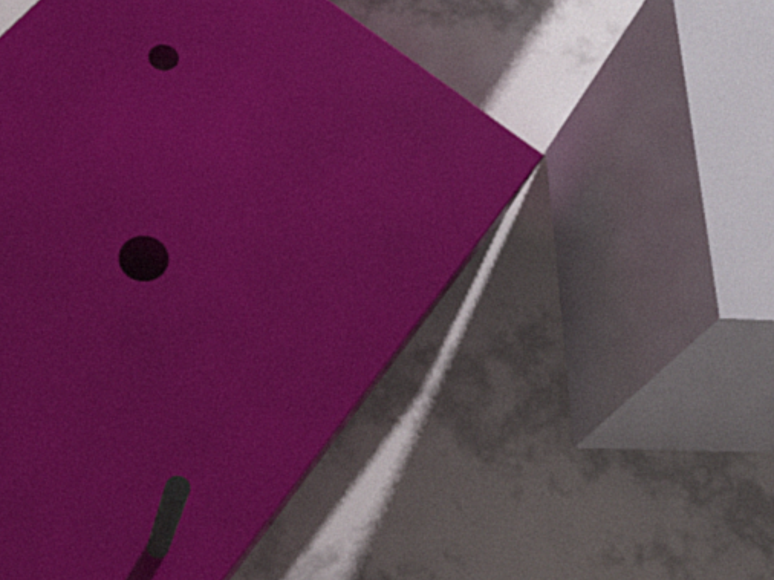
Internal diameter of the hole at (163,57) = 0.006 m
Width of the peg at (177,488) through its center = 0.004 m
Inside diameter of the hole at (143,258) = 0.010 m
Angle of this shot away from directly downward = 25 degrees
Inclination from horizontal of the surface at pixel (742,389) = 90 degrees
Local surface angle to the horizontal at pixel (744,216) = 0 degrees
